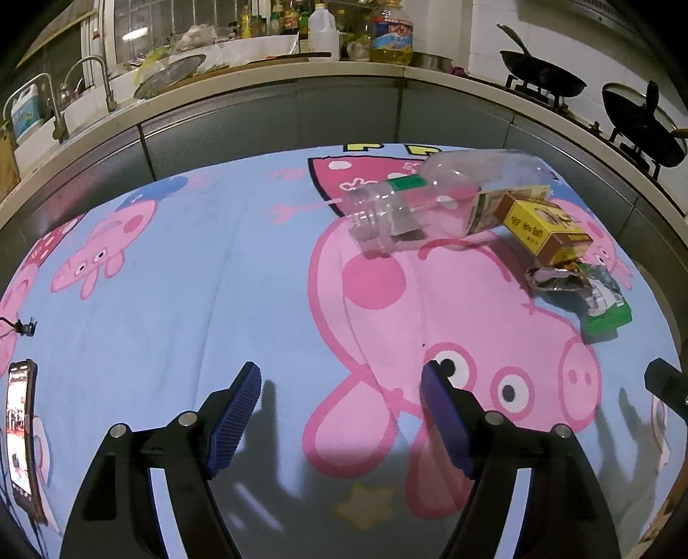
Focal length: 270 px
Estimate how far from the lens the spot at (269,505) is.
1. 47 mm
2. 367 mm
3. 93 mm
4. 185 mm
3
From the camera, how far is the light-blue cartoon-pig cloth at (207,267)?
1. 394 mm
2. 182 mm
3. 268 mm
2
the spot at (283,519) further than 60 mm from cam
1. No
2. Yes
2
Can you tell how far the grey kitchen counter at (275,112) is from the camera?
1. 1116 mm
2. 516 mm
3. 1641 mm
4. 758 mm
2
Camera distance of the spot at (164,206)?
1. 390 mm
2. 626 mm
3. 243 mm
4. 1004 mm
3
the depth at the spot at (370,463)?
1. 108 mm
2. 209 mm
1
